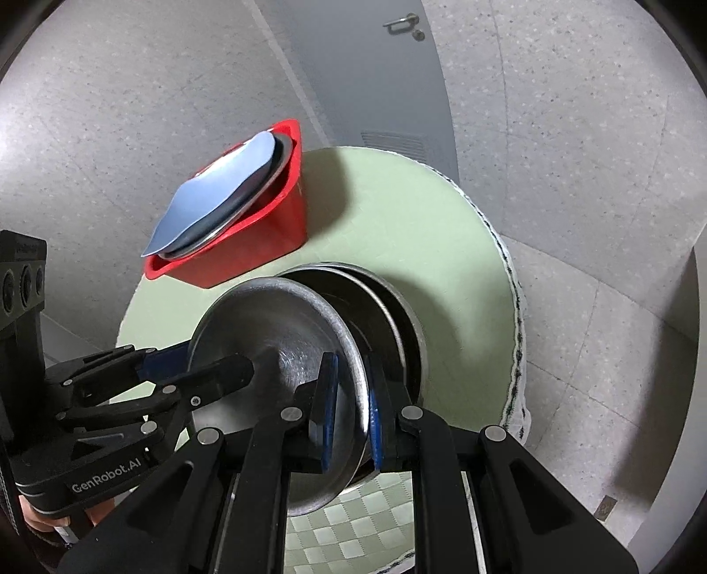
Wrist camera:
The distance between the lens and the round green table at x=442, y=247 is 21.6 centimeters.
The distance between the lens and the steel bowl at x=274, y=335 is 15.9 centimeters.
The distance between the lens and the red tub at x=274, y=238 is 24.5 centimeters.
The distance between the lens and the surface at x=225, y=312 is 15.5 centimeters.
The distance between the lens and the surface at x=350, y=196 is 29.2 centimeters.
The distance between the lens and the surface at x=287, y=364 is 16.0 centimeters.
